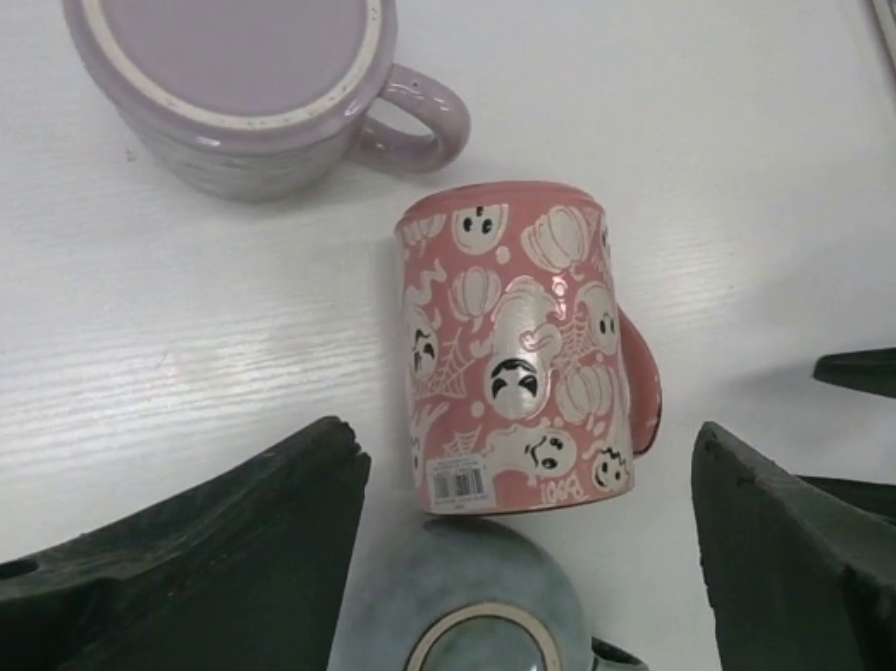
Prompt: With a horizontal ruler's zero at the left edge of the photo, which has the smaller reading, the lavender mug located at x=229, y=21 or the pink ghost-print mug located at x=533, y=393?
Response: The lavender mug.

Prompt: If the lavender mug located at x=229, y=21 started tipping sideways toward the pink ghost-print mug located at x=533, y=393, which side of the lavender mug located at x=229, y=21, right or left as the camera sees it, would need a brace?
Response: Right.

